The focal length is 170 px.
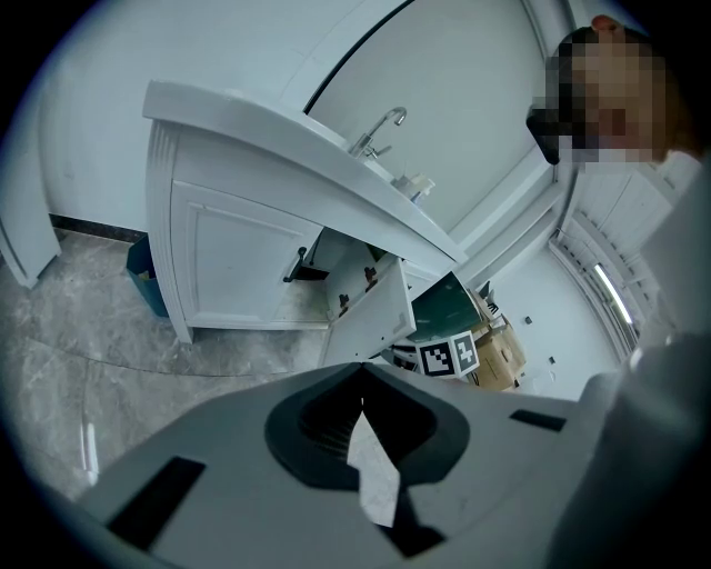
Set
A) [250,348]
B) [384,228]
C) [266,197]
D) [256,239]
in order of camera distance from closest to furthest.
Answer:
[266,197] → [256,239] → [384,228] → [250,348]

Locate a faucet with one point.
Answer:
(362,143)

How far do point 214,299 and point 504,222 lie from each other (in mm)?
2897

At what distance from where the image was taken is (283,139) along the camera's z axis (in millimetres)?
164

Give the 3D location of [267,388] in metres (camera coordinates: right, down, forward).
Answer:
(-0.047, 0.054, 0.072)

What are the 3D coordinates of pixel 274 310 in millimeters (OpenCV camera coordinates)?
(-277, 93, 519)

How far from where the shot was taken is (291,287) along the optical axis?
74.3 cm

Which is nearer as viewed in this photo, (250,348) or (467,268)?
(250,348)

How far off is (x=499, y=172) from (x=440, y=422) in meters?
1.931

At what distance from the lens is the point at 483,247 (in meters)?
2.098

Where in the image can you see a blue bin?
(143, 267)

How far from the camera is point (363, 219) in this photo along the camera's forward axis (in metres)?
0.354

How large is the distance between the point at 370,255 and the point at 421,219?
0.285 metres

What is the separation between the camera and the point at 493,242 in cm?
203.1

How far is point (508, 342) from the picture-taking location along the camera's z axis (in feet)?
5.406

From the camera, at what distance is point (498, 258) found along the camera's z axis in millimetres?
2560

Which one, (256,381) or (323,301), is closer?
(256,381)

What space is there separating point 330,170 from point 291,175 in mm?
65

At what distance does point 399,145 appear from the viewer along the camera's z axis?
0.753 m

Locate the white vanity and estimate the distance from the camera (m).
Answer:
(256, 167), 0.199 m
